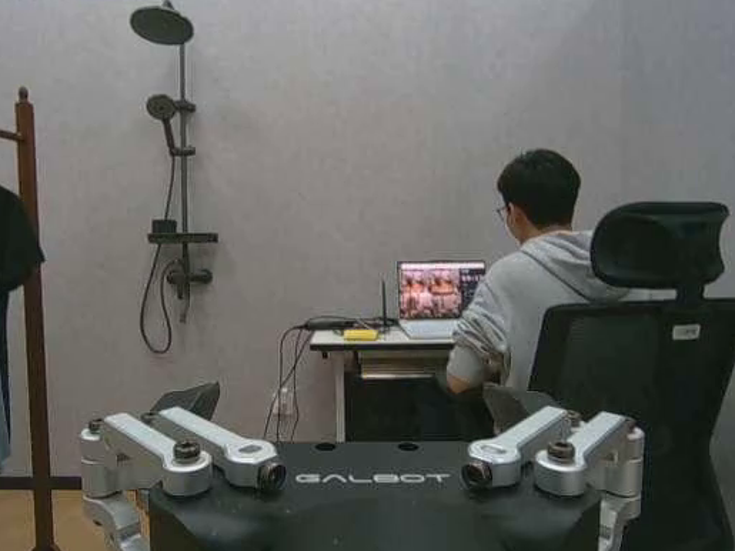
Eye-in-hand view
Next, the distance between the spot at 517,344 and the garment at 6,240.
119cm.
